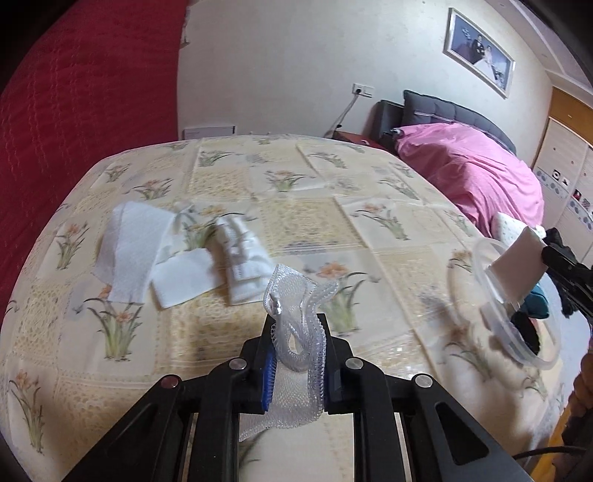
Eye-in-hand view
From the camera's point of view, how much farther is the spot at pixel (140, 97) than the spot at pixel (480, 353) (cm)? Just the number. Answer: 51.1
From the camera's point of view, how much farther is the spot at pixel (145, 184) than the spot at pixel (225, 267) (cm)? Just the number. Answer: 8.0
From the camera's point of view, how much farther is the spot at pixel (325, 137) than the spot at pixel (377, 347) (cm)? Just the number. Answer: 144.1
